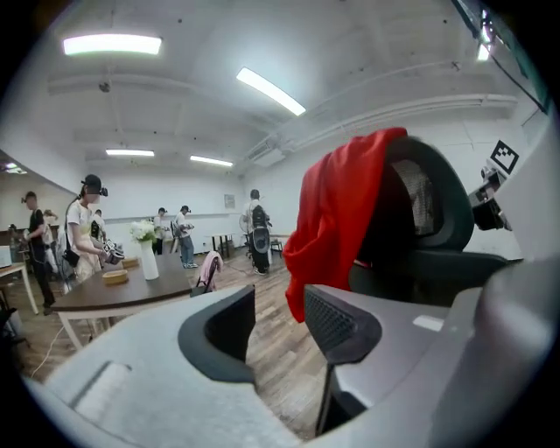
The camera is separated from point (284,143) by 3.22 m.
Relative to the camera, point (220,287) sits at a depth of 2.05 m.
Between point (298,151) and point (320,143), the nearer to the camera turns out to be point (320,143).
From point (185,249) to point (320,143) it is 4.67 m.
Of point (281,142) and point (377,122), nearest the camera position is point (377,122).
